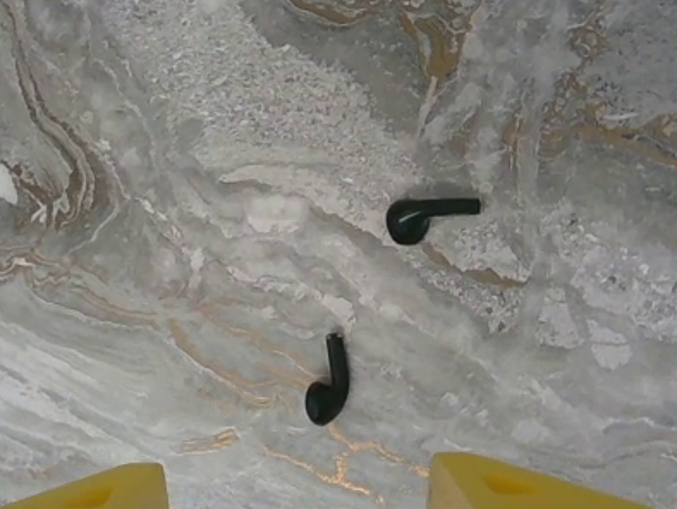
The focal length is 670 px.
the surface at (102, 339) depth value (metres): 0.274
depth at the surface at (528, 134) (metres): 0.235
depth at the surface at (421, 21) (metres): 0.246
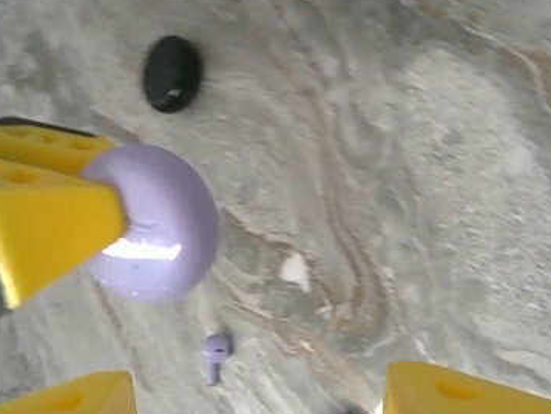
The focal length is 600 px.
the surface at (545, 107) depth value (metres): 0.223
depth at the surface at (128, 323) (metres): 0.434
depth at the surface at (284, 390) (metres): 0.321
